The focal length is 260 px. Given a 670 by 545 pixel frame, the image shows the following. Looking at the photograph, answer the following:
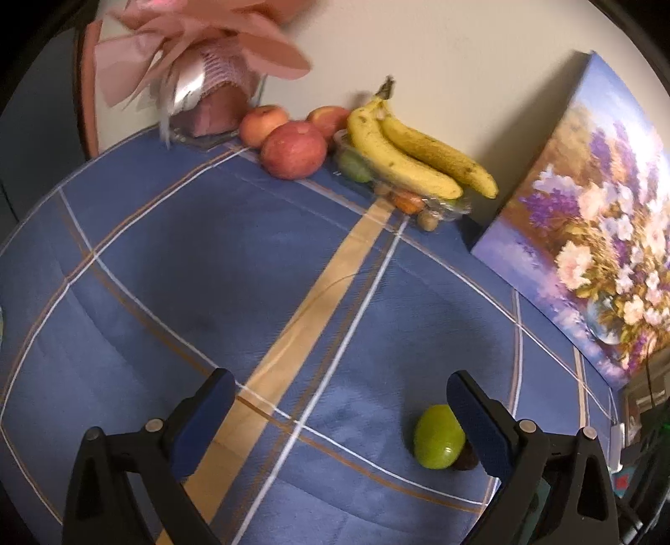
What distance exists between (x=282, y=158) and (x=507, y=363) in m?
0.34

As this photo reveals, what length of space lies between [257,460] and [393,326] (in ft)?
0.50

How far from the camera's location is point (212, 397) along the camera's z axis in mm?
81

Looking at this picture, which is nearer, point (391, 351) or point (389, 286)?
point (391, 351)

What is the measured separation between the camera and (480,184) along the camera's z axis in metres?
0.27

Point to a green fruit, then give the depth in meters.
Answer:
(439, 436), 0.149 meters

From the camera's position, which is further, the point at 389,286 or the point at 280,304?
the point at 389,286

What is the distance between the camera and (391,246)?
0.891 ft

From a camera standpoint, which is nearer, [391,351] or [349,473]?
[349,473]

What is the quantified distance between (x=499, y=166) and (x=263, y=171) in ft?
1.12

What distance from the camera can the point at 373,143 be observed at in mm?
264

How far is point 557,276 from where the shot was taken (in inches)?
11.07

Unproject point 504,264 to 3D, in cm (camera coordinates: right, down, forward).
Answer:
(23.6, -4.3, 31.0)

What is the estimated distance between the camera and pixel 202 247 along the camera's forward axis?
20.2 centimetres

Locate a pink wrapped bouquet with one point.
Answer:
[201,71]

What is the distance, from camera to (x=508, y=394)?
21.9cm

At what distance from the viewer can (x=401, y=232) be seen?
29.1 centimetres

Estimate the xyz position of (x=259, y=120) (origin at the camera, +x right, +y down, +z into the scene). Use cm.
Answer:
(-10.1, -22.1, 26.1)

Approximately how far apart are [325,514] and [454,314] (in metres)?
0.22

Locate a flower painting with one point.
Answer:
(599, 218)
